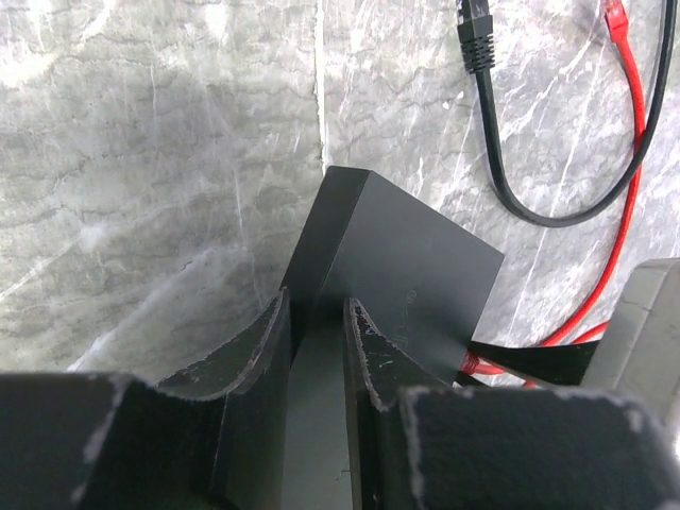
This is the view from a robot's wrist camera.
With x counting up from the image's left edge, would assigning the red plug's x to the connector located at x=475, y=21 by mistake give an x that is too large or too small?
Answer:
too large
Would a gripper entering from the left border of the photo reach the connector sooner than one entering from the right border?
Answer:
no
If someone blew on the red plug from the side facing the middle of the photo, which way would it drift in the image, right or left?
Answer:
right
